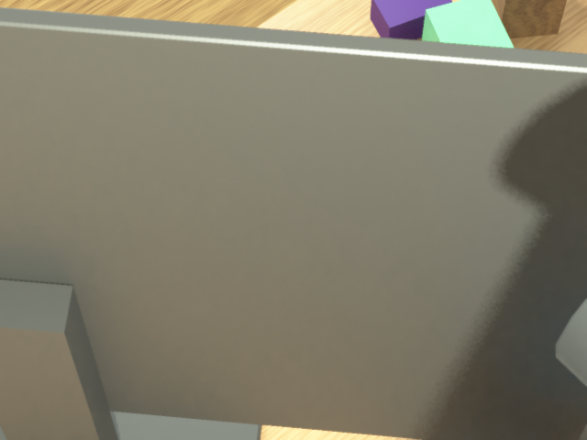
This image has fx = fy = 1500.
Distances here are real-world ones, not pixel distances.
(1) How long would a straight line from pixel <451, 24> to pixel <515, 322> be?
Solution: 404 mm
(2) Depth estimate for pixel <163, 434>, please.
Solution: 971 mm
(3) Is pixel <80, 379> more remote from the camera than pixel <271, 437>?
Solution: no
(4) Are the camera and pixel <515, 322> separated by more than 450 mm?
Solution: yes
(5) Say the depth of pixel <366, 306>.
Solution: 714 mm
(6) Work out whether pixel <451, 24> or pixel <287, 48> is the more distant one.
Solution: pixel <451, 24>
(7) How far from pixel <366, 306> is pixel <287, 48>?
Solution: 212 mm
